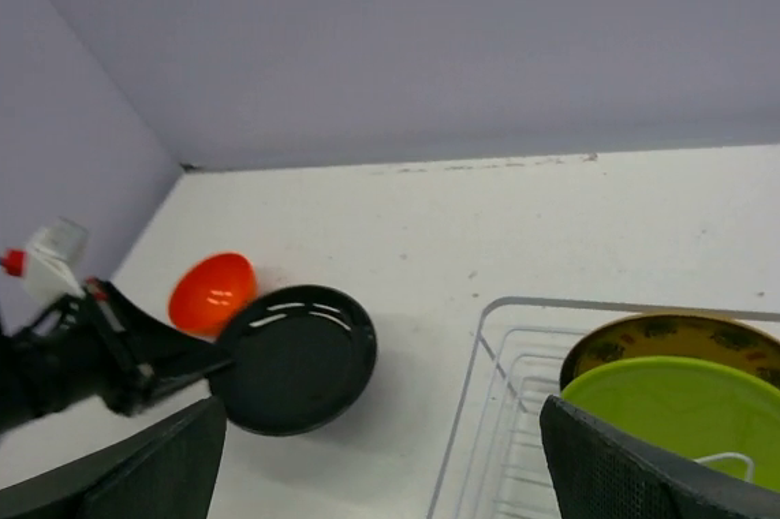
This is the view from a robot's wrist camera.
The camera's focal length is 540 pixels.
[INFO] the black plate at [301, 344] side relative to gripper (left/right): left
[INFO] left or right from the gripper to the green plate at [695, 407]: right
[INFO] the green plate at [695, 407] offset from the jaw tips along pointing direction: 0.085 meters
